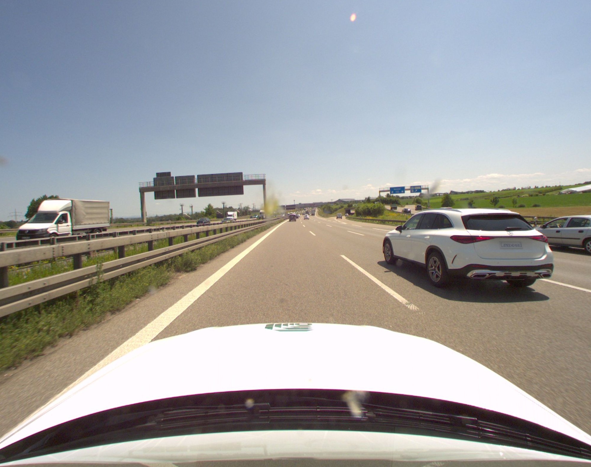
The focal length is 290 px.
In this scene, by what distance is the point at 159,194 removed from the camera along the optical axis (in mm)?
55488

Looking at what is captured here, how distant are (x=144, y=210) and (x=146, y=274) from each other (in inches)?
2193

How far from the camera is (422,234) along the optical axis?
22.5 feet

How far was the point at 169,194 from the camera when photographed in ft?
182

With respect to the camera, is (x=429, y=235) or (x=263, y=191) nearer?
(x=429, y=235)

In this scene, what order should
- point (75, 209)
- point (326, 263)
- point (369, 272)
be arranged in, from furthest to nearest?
point (75, 209), point (326, 263), point (369, 272)

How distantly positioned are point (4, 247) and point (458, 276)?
368 inches

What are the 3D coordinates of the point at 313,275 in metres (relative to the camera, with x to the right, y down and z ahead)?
(0.44, 1.05, 7.51)

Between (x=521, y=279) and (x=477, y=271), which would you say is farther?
(x=477, y=271)

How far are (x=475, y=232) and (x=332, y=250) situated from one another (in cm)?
778

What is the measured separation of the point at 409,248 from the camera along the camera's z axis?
7415mm

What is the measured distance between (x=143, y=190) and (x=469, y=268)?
59486 millimetres

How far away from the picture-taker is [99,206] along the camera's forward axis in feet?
77.2

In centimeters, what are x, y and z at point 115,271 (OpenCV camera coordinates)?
(-344, 71, 542)

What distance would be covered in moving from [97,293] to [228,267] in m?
4.17

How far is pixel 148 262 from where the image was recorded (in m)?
6.68

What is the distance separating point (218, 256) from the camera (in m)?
11.2

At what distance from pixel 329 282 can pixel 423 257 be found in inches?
87.7

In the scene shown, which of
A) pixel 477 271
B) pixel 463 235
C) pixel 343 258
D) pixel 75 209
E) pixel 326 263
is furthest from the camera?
pixel 75 209

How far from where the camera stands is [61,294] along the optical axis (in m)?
4.09

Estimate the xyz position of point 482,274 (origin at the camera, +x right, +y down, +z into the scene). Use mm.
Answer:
(2958, 637, 4763)

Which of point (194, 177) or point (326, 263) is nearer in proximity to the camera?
point (326, 263)

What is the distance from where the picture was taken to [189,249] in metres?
8.24
